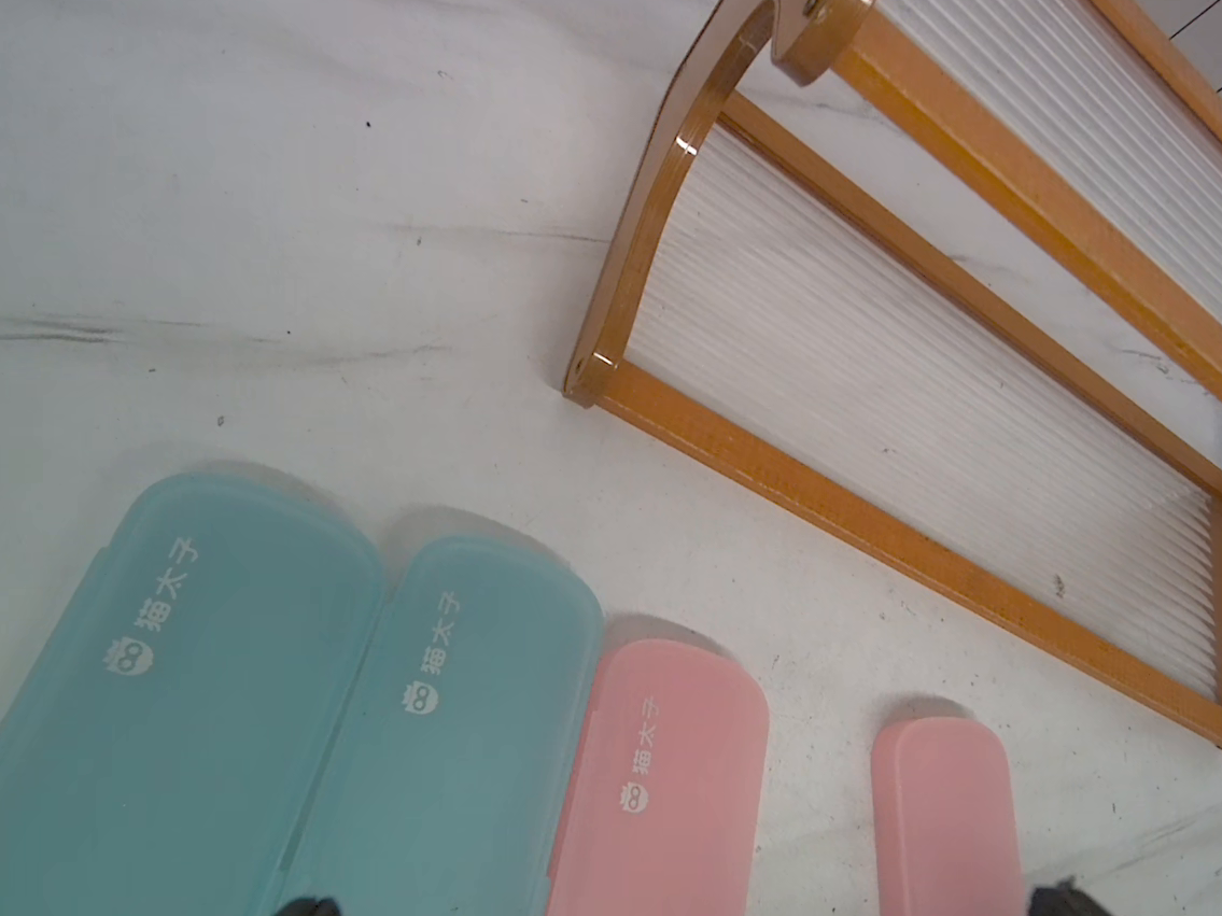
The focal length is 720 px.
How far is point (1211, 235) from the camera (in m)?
0.288
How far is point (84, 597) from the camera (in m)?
0.196
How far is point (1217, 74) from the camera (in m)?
0.496
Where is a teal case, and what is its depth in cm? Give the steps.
Location: (431, 825)
Edges: (307, 823), (546, 881)
Span in the image = √((546 - 307)² + (881 - 823)²) = 246 px
True span ≈ 7.6 cm
Distance from the camera = focal length × true span / span in the image = 720 × 7.6 / 246 = 22.2 cm
